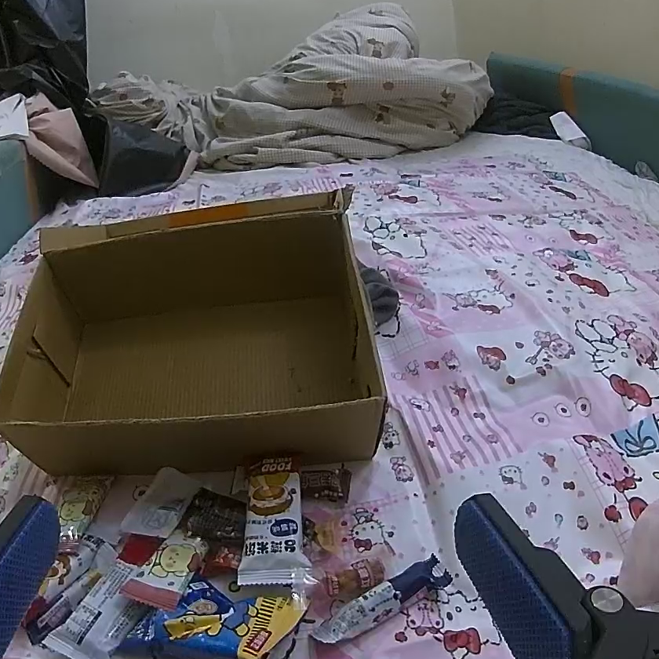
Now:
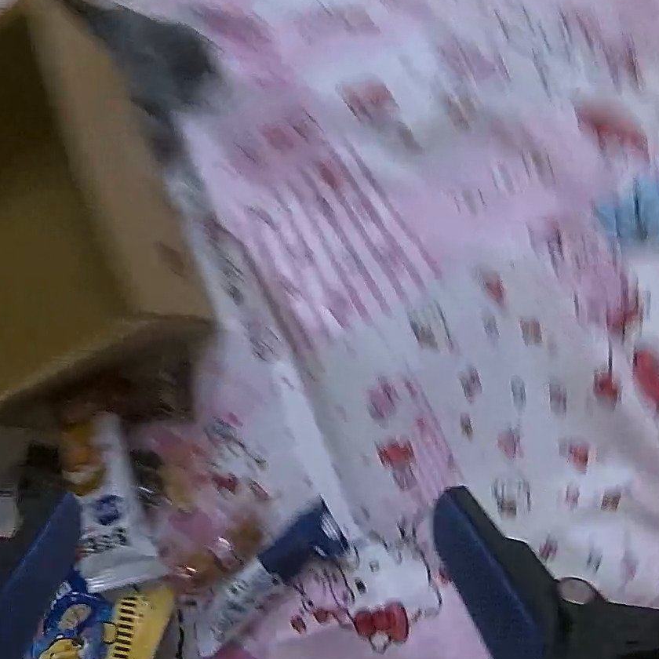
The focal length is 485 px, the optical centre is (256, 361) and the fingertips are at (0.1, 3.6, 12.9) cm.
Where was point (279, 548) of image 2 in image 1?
[403, 576]
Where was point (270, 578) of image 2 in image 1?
[393, 594]
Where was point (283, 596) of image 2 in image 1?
[393, 617]
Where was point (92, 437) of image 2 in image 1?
[284, 483]
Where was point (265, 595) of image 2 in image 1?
[384, 609]
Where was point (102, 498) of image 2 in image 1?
[281, 519]
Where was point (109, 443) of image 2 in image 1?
[295, 490]
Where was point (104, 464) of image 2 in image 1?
[289, 500]
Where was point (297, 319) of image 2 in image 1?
[431, 458]
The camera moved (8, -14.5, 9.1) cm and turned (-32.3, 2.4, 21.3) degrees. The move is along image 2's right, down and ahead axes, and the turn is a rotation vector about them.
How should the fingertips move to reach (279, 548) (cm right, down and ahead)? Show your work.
In image 1: (403, 576)
Lens distortion: large, but it mostly cancels out here
Without the rotation = (403, 576) rotated by (32.3, -2.4, -21.3) degrees = (389, 235)
Shift in y = 235 - 548 = -313 px
Pixels from centre = 235 - 361 = -126 px
Depth = (focal length × move down - pixels from centre × move ahead) / shift = (485 × (-14.5) - (-126) × 9.1) / (-313) = (-7032.5 - (-1146.6)) / (-313) = -5885.9 / (-313) = 18.8 cm
Right of the camera ≈ 0.9 cm
Down from the camera ≈ 7.7 cm
From the fingertips = (right, down, depth) - fingertips = (0.9, 7.7, 18.8) - (0.1, 3.6, 12.9) = (0.8, 4.1, 5.9) cm
Is that point where the fingertips would close? no
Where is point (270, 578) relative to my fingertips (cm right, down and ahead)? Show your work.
In image 1: (393, 594)
Lens distortion: large, but it mostly cancels out here
Without the rotation = (393, 594) rotated by (32.3, -2.4, -21.3) degrees = (383, 254)
Shift in y = 254 - 578 = -324 px
Pixels from centre = 254 - 361 = -107 px
Depth = (focal length × move down - pixels from centre × move ahead) / shift = (485 × (-14.5) - (-107) × 9.1) / (-324) = (-7032.5 - (-973.7)) / (-324) = -6058.8 / (-324) = 18.7 cm
Right of the camera ≈ 0.6 cm
Down from the camera ≈ 9.0 cm
From the fingertips = (right, down, depth) - fingertips = (0.6, 9.0, 18.7) - (0.1, 3.6, 12.9) = (0.5, 5.4, 5.8) cm
Is that point where the fingertips would close? no
